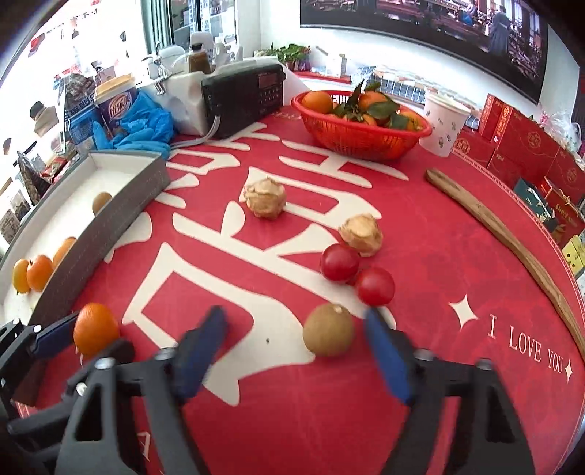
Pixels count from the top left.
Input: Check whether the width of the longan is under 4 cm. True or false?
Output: true
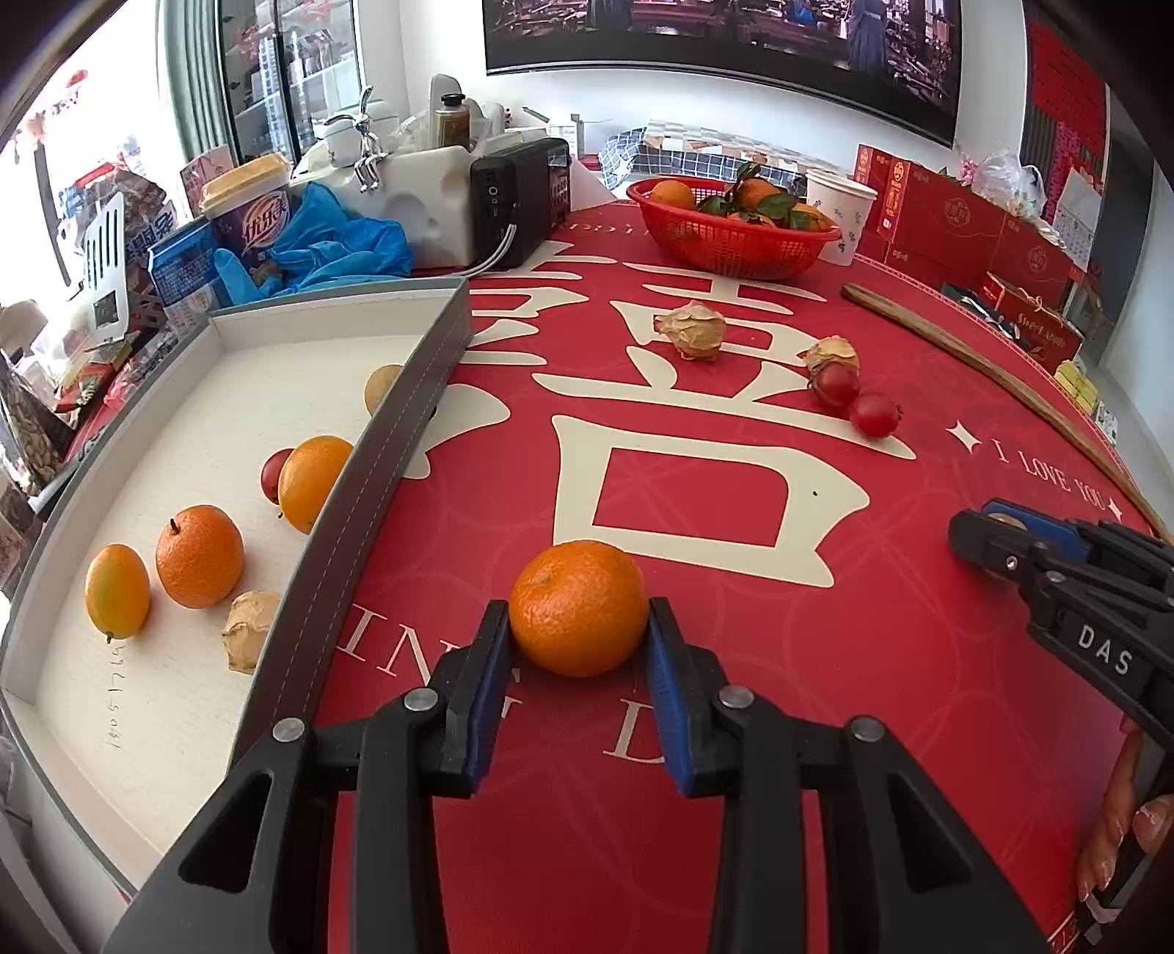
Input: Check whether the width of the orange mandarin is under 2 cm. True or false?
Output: false
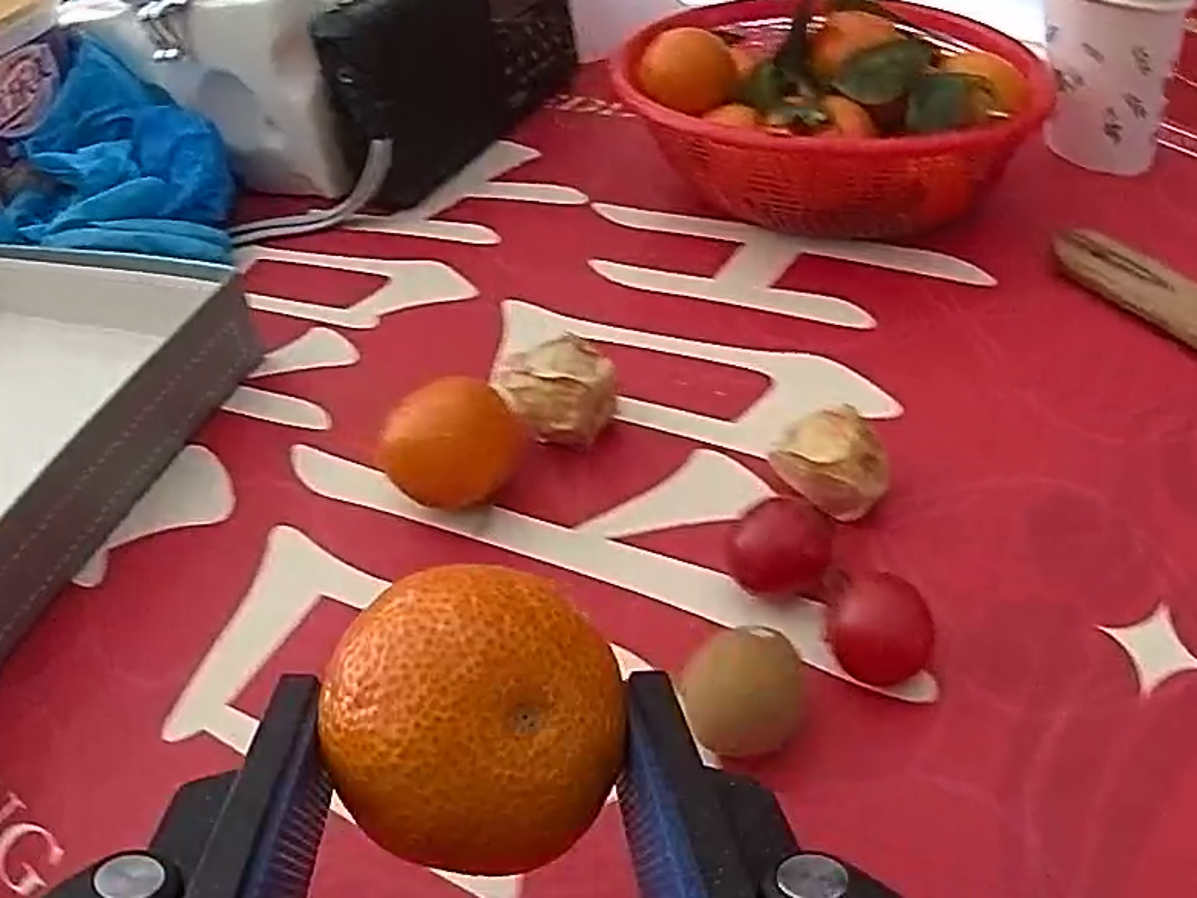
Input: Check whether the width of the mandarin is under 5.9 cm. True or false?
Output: true
